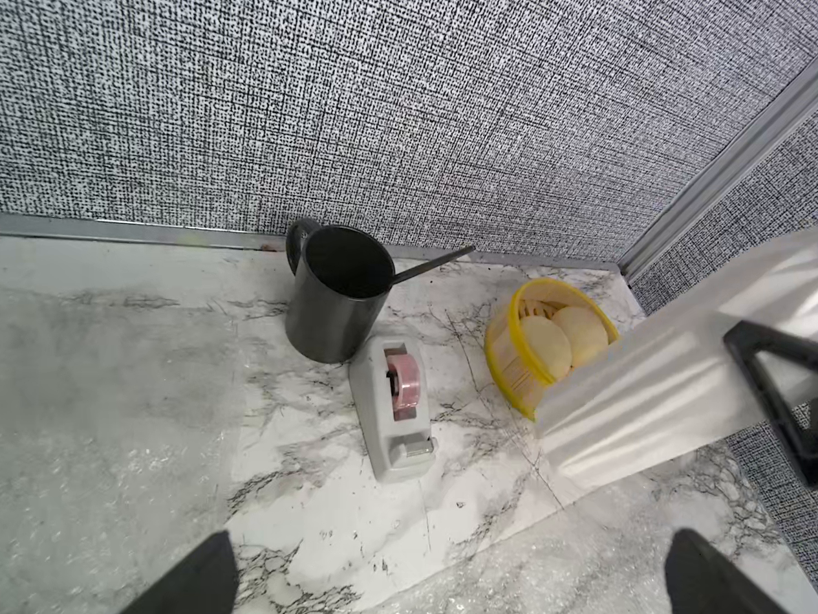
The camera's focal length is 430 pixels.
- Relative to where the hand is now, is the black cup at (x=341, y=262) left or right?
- left
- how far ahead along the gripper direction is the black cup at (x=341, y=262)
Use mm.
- 310 mm
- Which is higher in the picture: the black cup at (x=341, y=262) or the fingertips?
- the black cup at (x=341, y=262)
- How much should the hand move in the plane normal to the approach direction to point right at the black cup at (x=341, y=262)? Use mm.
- left: 90 mm; down: 60 mm
